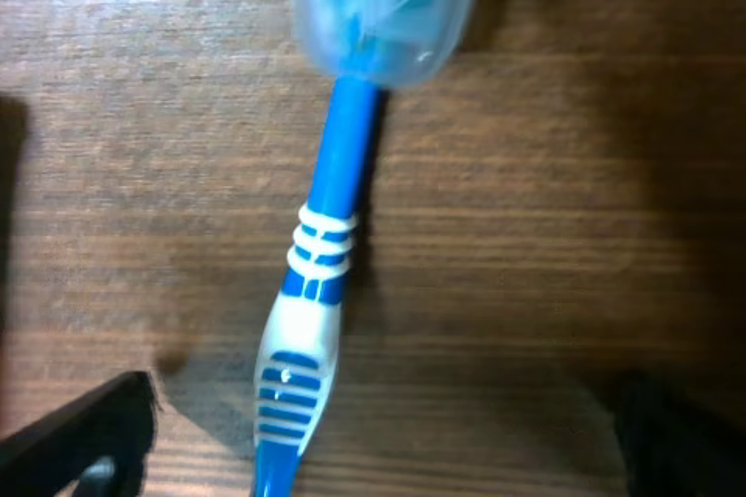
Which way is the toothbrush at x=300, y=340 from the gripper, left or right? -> left
